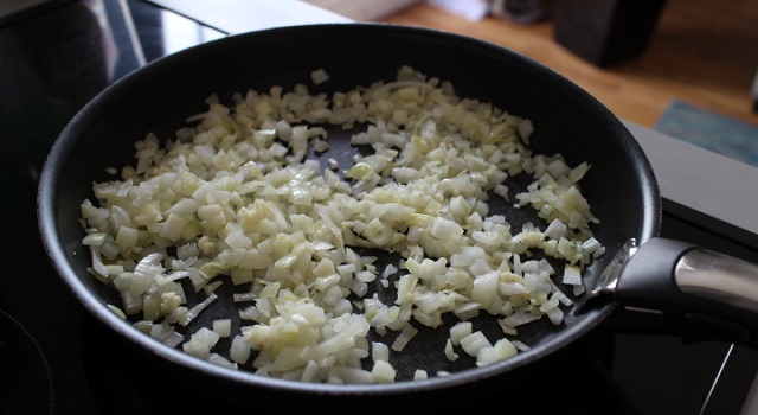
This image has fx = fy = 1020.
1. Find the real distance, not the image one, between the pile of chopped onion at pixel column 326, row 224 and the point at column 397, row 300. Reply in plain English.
Straight-line distance, the pile of chopped onion at pixel column 326, row 224 to the point at column 397, row 300: 1.9 inches.
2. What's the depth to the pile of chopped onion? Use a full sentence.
In this image, the depth of the pile of chopped onion is roughly 17.6 inches.
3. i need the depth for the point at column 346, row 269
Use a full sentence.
The scene depth at the point at column 346, row 269 is 17.0 inches.
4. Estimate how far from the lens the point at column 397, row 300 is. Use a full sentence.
The scene depth at the point at column 397, row 300 is 16.7 inches.
